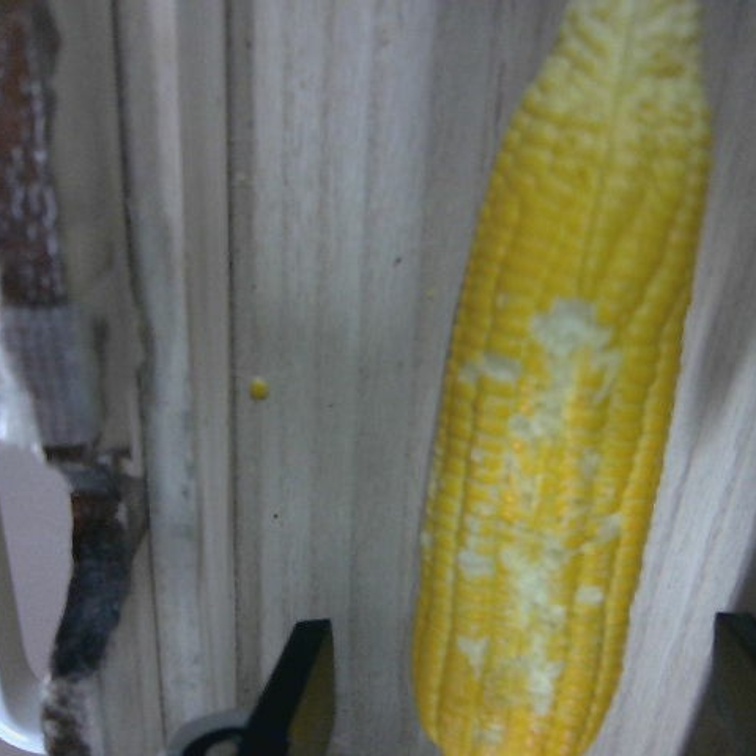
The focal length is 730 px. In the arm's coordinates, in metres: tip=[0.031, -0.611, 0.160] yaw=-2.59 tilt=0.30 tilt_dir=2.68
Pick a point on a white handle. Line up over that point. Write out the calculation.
White handle: pixel (2, 678)
Spot straight below the gripper: (519, 642)
Error right in the picture ≈ -0.117 m
Error up in the picture ≈ -0.010 m
Picture right, in the arm's axes = (cos(yaw), sin(yaw)) = (cos(-2.59), sin(-2.59)) = (-0.852, -0.524)
Picture up, in the arm's axes = (-sin(yaw), cos(yaw)) = (0.524, -0.852)
Move = error right * picture right + error up * picture up = -0.117 * (-0.852, -0.524) + (-0.010) * (0.524, -0.852) = (0.094, 0.070) m
Goal = tip + move = (0.031, -0.611) + (0.094, 0.070) = (0.125, -0.541) m
Distance to move = sqrt(0.094^2 + 0.070^2) = 0.117 m
Already lined up (within 0.02 m)? 0.117 >= 0.02, so no
